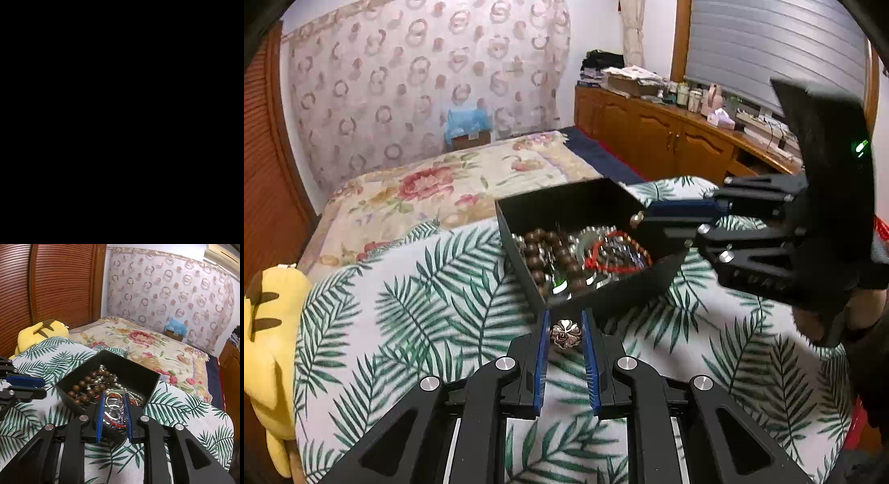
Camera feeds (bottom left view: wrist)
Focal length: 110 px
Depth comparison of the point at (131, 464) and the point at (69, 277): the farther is the point at (69, 277).
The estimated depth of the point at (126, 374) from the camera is 9.0 inches.
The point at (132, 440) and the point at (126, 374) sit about 6.7 inches from each other.
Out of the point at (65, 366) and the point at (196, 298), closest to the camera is the point at (65, 366).
